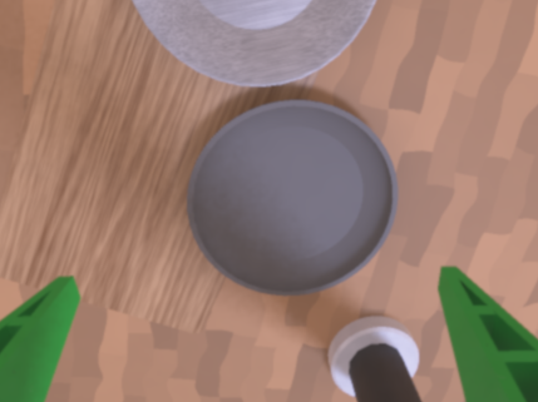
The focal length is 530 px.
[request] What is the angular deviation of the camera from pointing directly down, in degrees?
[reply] 23
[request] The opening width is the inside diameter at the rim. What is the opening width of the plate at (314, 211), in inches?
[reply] 6.7
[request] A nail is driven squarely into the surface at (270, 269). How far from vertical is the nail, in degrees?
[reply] 27
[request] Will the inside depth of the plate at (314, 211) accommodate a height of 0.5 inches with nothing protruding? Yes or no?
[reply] Yes
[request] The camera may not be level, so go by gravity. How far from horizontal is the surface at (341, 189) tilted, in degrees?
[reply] 0
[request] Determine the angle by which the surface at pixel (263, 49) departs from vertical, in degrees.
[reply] 65
